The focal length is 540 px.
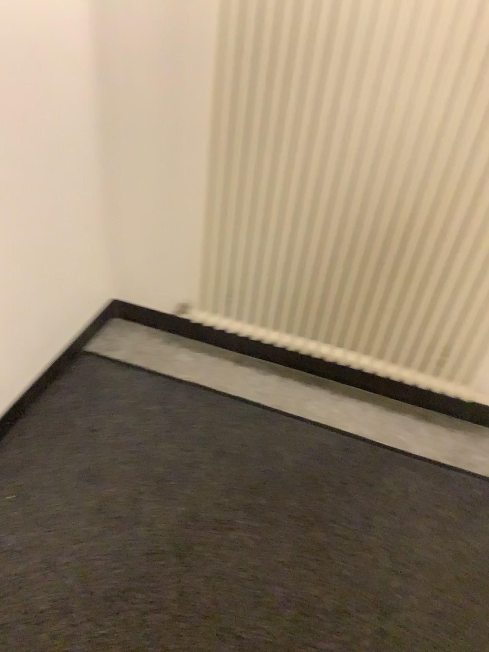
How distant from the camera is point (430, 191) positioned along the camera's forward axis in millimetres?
1485

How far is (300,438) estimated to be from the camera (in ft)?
5.92

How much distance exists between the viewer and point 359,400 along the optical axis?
6.50 feet

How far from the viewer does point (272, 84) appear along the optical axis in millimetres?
1473

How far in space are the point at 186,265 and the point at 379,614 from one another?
1274 mm

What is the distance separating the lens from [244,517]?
1540 mm

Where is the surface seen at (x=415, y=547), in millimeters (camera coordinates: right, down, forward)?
(486, 648, 1520)

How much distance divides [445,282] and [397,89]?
1.90ft

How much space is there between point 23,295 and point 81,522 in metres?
0.65

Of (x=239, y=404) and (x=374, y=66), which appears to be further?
(x=239, y=404)

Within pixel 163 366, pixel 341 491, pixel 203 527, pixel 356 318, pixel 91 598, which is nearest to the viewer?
pixel 91 598

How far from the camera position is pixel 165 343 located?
2.12 m

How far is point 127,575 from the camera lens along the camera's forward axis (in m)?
1.37

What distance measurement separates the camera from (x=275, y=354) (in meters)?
2.10

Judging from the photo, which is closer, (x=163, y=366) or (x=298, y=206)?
(x=298, y=206)

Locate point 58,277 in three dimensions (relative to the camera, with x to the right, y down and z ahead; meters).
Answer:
(-0.58, -0.13, 1.67)

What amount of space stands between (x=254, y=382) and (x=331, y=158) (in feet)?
2.80

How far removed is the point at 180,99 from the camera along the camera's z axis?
65.3 inches

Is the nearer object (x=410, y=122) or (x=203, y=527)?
(x=410, y=122)

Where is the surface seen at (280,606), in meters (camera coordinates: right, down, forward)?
(0.09, 0.73, 1.36)

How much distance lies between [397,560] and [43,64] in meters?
1.61

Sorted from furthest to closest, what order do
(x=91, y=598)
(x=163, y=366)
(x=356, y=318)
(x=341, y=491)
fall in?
(x=163, y=366) > (x=356, y=318) > (x=341, y=491) > (x=91, y=598)

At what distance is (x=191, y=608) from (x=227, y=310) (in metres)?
1.00
